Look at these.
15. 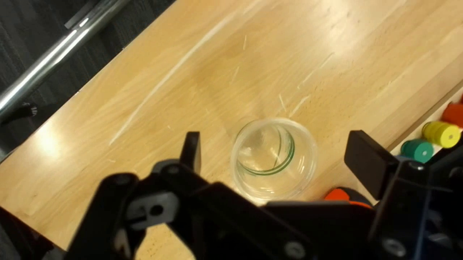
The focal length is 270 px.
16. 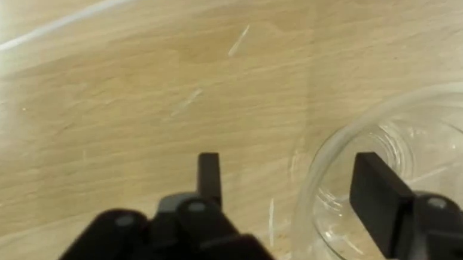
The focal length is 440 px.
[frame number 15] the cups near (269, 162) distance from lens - 15.0 in
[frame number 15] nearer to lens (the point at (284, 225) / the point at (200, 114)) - the point at (284, 225)
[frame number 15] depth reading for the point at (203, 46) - 13.3 in
